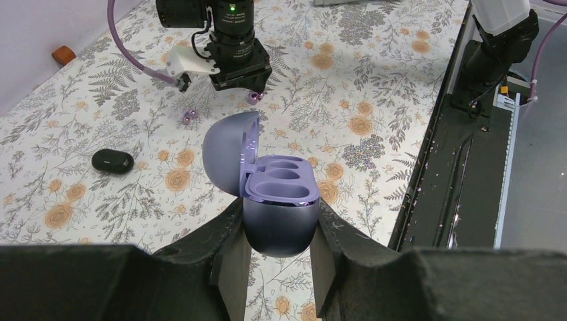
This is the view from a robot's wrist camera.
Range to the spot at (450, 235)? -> 41.7 cm.
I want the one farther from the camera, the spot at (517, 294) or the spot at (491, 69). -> The spot at (491, 69).
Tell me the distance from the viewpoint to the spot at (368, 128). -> 51.2 cm.
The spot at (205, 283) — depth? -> 6.2 cm.
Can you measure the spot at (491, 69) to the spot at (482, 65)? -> 1.6 cm.
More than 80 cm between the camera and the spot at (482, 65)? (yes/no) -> No.
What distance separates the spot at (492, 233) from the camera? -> 42.0 cm.
